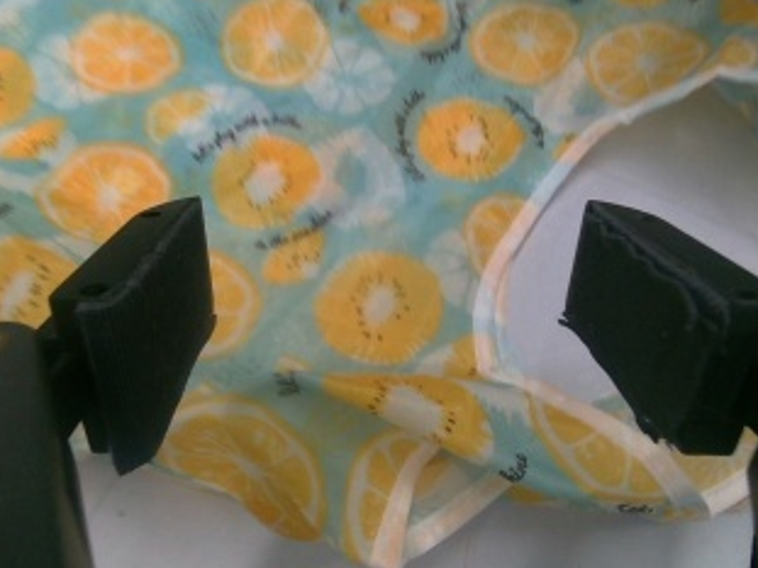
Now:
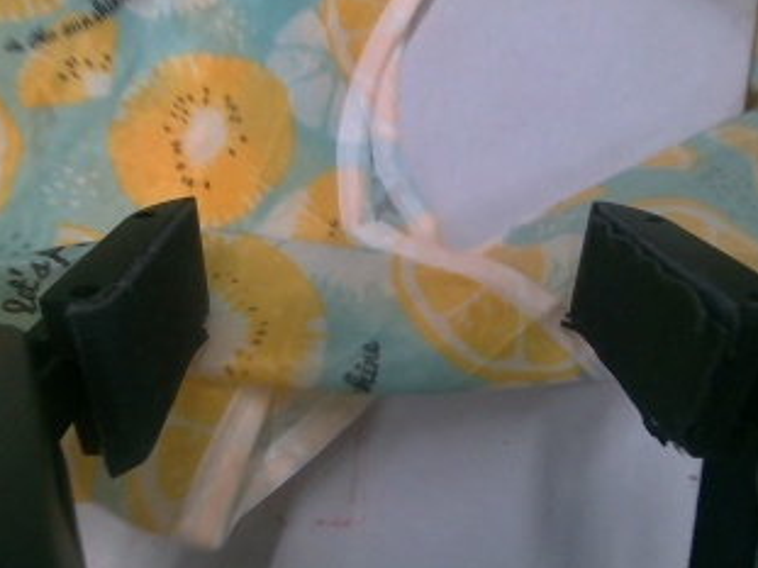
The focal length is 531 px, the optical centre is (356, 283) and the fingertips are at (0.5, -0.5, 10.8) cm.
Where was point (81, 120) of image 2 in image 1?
[299, 292]
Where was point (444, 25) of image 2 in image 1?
[543, 246]
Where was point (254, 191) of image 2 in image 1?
[414, 343]
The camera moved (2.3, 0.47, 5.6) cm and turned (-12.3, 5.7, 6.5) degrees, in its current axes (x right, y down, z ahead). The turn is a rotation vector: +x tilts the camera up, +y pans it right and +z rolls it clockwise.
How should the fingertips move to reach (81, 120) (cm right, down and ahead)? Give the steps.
In image 1: (299, 292)
Lens distortion: small
Corrected for the turn = (299, 292) rotated by (12.3, -5.7, -6.5) degrees = (238, 186)
Shift in x = 238 - 81 = 157 px
Pixels from centre = 238 - 356 = -118 px
Depth = (focal length * move right - pixels from centre * move ahead) / shift = (531 * 2.3 - (-118) * 5.6) / 157 = (1221.3 - (-660.8)) / 157 = 1882.1 / 157 = 12.0 cm
Right of the camera = (x - centre x) * depth / focal length = (81 - 356) * 12.0 / 531 = -6.2 cm
Down from the camera = (y - centre y) * depth / focal length = (120 - 283) * 12.0 / 531 = -3.7 cm
Offset = (right, down, depth) - fingertips = (-6.2, -3.7, 12.0) - (0.5, -0.5, 10.8) = (-6.7, -3.2, 1.2) cm
If I closed now, would that point be between the fingertips? no
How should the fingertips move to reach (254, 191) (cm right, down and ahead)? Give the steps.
In image 1: (414, 343)
Lens distortion: small
Corrected for the turn = (414, 343) rotated by (12.3, -5.7, -6.5) degrees = (361, 225)
Shift in x = 361 - 254 = 107 px
Pixels from centre = 361 - 356 = 5 px
Depth = (focal length * move right - pixels from centre * move ahead) / shift = (531 * 2.3 - 5 * 5.6) / 107 = (1221.3 - 28) / 107 = 1193.3 / 107 = 11.2 cm
Right of the camera = (x - centre x) * depth / focal length = (254 - 356) * 11.2 / 531 = -2.2 cm
Down from the camera = (y - centre y) * depth / focal length = (191 - 283) * 11.2 / 531 = -1.9 cm
Offset = (right, down, depth) - fingertips = (-2.2, -1.9, 11.2) - (0.5, -0.5, 10.8) = (-2.7, -1.4, 0.4) cm
If I closed now, would that point be between the fingertips? maybe
